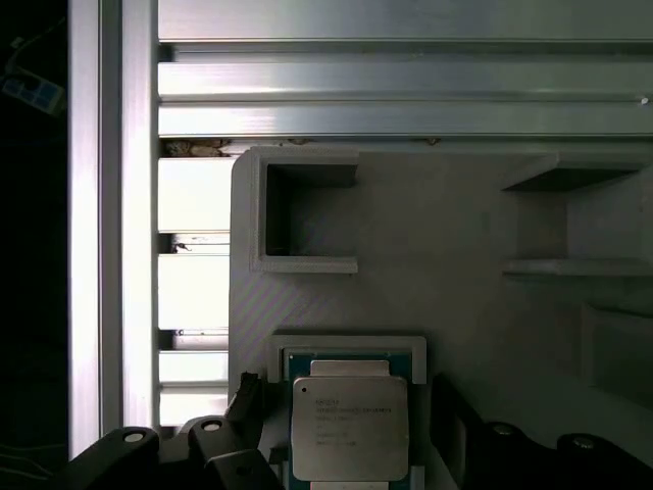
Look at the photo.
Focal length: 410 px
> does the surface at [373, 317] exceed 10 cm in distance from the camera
yes
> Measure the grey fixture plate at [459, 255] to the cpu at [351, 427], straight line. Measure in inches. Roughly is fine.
3 in
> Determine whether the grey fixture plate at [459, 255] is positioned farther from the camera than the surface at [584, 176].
yes
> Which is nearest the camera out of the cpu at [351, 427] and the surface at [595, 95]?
the cpu at [351, 427]
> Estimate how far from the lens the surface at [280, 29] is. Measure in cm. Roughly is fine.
17 cm
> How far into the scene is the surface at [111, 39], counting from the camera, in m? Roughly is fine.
0.17 m
